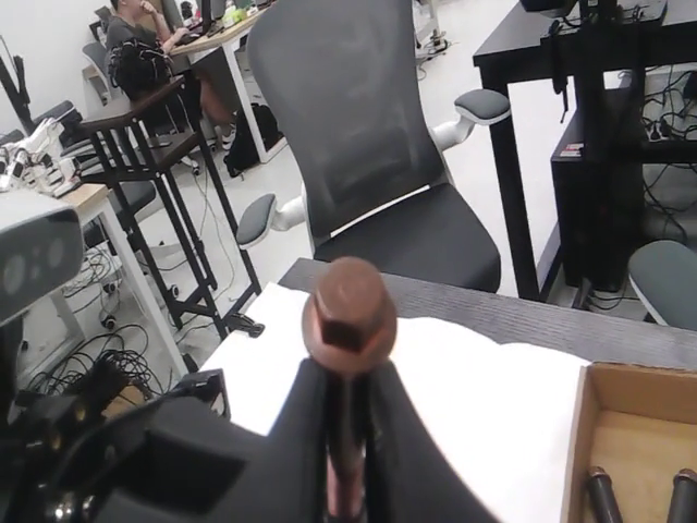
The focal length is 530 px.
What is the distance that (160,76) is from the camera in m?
2.695

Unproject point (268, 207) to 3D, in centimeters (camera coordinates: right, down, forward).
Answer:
(-20.1, -6.7, 122.0)

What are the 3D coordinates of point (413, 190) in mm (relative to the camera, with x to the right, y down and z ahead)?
(145, -121, 1388)

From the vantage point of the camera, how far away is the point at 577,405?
1.307ft

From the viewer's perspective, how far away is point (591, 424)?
414 mm

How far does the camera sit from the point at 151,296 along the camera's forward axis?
5.840 ft

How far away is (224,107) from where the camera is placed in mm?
3723

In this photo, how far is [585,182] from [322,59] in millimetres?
971

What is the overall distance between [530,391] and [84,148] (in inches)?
105.19

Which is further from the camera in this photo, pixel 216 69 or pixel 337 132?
pixel 216 69

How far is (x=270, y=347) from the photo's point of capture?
0.629 metres

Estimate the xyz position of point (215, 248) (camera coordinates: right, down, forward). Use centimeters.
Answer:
(-68.8, 5.7, 261.0)

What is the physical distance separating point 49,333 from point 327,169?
4.228 ft

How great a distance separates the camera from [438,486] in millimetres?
80

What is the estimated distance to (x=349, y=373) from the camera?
0.107 meters

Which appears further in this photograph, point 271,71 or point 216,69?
point 216,69

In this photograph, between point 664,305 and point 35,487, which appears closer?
point 35,487

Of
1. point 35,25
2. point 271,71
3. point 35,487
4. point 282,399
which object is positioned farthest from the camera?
point 35,25

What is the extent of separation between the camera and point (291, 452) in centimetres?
8.6

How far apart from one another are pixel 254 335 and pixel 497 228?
5.658ft

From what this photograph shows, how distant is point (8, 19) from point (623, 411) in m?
3.750

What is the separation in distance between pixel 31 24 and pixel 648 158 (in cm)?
339.6

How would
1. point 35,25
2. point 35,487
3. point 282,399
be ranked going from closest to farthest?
1. point 35,487
2. point 282,399
3. point 35,25
